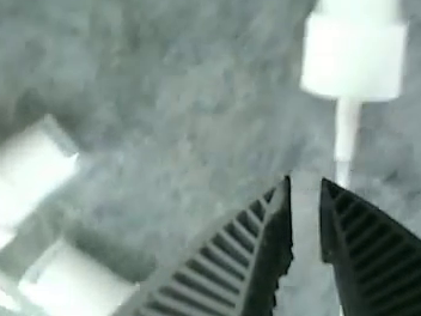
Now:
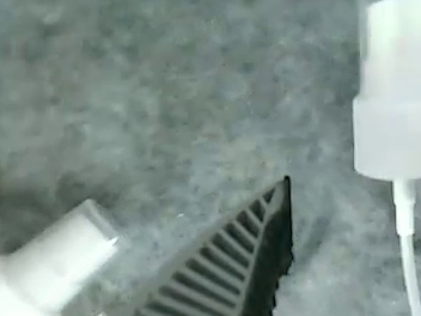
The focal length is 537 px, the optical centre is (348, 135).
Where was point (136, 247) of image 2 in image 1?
[101, 171]
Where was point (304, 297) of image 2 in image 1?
hidden
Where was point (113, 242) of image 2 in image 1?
[73, 160]
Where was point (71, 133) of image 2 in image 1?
[32, 49]
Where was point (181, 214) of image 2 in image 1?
[147, 138]
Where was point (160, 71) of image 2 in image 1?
out of view
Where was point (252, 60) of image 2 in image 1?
out of view
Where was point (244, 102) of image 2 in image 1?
[211, 21]
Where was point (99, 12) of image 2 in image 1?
out of view
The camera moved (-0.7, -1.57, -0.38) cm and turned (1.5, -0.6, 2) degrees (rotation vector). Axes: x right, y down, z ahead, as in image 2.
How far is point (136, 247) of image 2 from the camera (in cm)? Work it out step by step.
Same point in image 1: (101, 171)
Lens distortion: small
With the camera's turn undone = (101, 171) rotated by (-1.5, 0.6, -2) degrees = (109, 193)
Disparity in y = 193 − 247 = -54 px
Pixels from centre = 193 − 135 = 58 px
Depth = (focal length × move down − pixels from centre × move ahead) ÷ disparity = (537 × (-1.57) − 58 × (-0.38)) ÷ (-54) = (-843.09 − (-22.04)) ÷ (-54) = -821.05 ÷ (-54) = 15.2 cm
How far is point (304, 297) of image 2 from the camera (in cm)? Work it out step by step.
Same point in image 1: hidden, so can't triangulate
Estimated depth ≈ 16.1 cm
